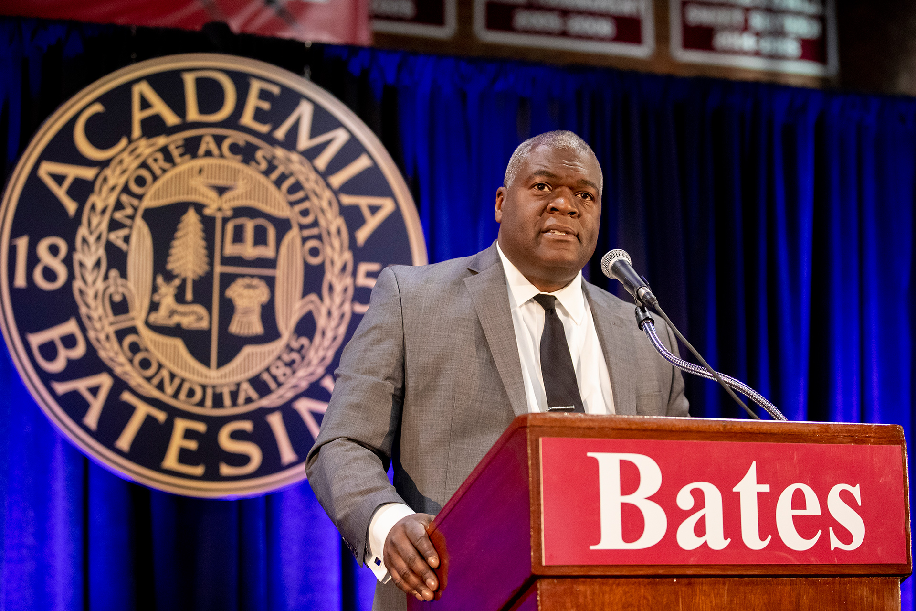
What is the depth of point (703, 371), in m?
6.097
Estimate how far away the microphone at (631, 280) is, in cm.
620.7
